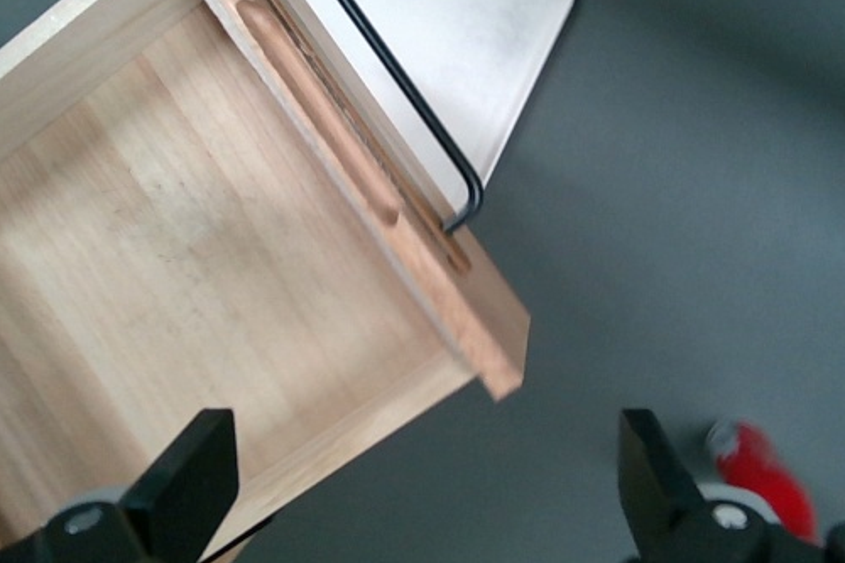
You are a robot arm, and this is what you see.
(1) What depth does the camera see the red can at 766,470 at? Give it in metres. No need to be exact. Return JSON.
Solution: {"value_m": 0.48}
(2) Give me the side offset to the red can at 766,470, measured from the fingertips. Give it in metres. No need to be exact. Return JSON. Use signs: + is right.
Solution: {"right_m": 0.23}
